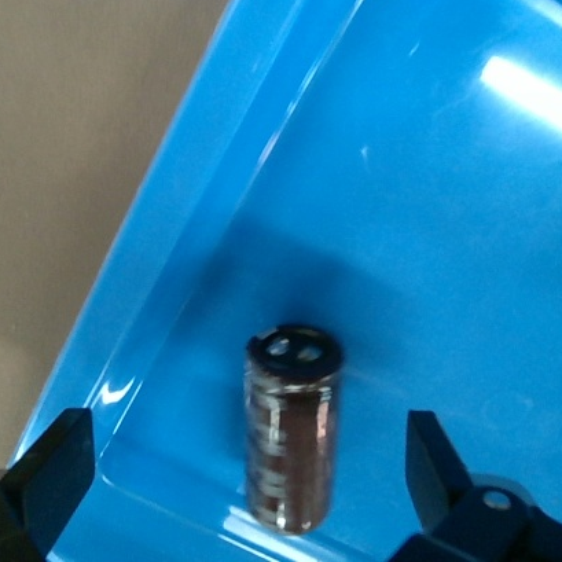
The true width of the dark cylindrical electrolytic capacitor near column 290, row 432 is 3cm.
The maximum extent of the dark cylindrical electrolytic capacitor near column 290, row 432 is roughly 7cm.
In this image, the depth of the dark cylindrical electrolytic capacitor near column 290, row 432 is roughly 16cm.
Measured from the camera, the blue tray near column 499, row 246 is 16cm away.
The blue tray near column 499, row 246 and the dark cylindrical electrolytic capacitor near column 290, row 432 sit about 8cm from each other.
